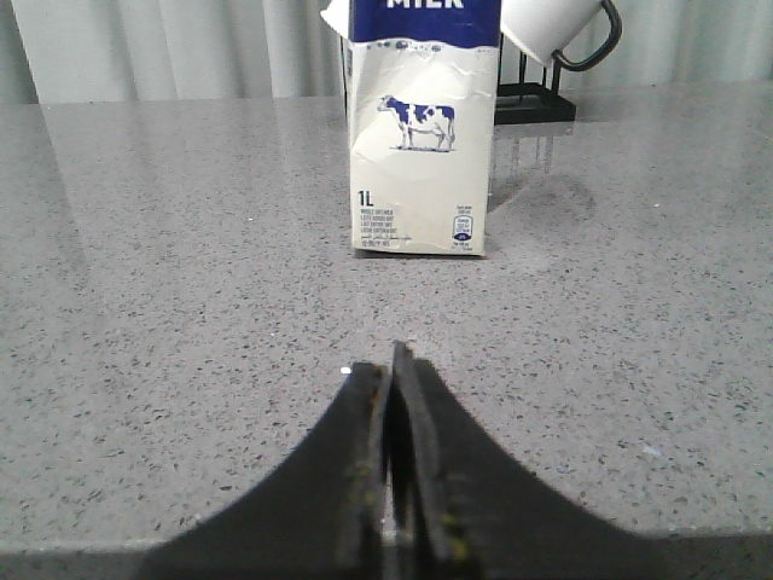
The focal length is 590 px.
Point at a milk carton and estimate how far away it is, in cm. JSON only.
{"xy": [423, 59], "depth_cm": 28.1}
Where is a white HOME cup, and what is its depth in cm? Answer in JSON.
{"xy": [540, 27], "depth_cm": 52.6}
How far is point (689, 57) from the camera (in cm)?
74.7
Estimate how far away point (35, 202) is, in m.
0.433
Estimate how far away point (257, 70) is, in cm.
75.2
